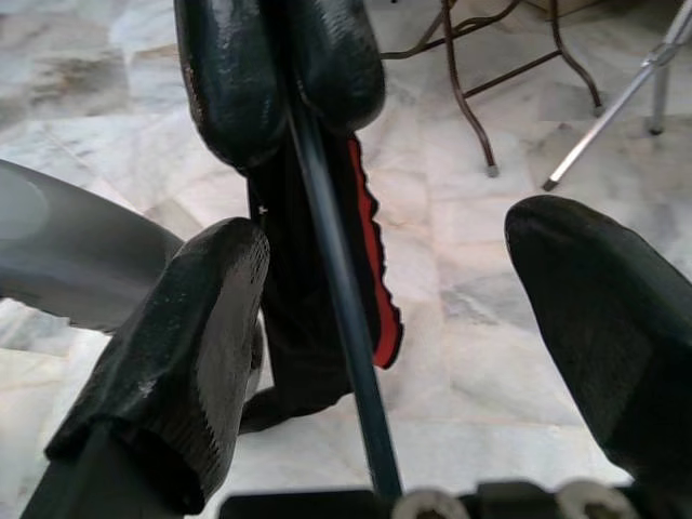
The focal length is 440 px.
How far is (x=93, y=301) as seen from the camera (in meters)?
0.285

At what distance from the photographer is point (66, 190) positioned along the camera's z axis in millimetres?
273

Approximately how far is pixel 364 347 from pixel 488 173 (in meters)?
1.021

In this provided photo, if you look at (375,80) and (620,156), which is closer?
(375,80)

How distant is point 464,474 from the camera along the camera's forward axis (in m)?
0.704

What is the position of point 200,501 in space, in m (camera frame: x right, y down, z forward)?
(-0.022, 0.038, 0.067)

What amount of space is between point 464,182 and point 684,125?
0.569 meters

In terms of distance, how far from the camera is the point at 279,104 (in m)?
0.090

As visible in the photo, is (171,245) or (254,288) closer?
(254,288)

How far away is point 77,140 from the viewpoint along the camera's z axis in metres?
1.090

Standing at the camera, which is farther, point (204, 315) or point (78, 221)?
point (78, 221)

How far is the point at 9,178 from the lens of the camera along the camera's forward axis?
0.241 m

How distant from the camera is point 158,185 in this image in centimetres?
100.4

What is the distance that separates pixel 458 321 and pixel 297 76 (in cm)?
80.2

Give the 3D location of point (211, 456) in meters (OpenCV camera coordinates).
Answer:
(-0.020, 0.031, 0.065)

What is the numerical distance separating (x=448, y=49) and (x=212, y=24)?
1.073m

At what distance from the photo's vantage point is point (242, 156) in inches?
3.54

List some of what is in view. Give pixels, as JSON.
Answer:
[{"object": "dark hanger", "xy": [344, 281]}]
